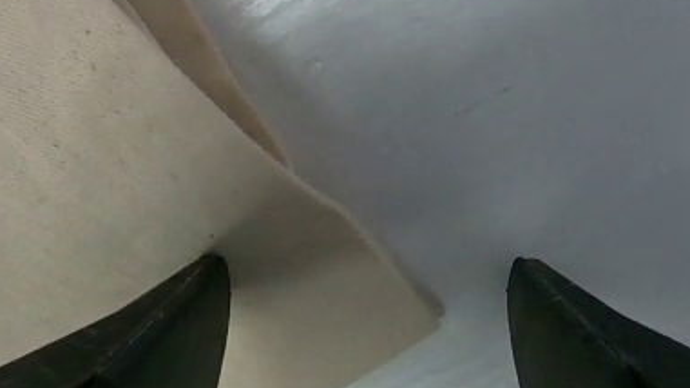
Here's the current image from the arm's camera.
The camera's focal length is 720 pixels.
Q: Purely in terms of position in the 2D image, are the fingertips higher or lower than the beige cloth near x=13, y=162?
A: Lower.
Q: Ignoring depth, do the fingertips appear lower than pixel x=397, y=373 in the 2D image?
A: No.
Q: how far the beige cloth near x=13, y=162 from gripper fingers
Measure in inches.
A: About 2.9 in.
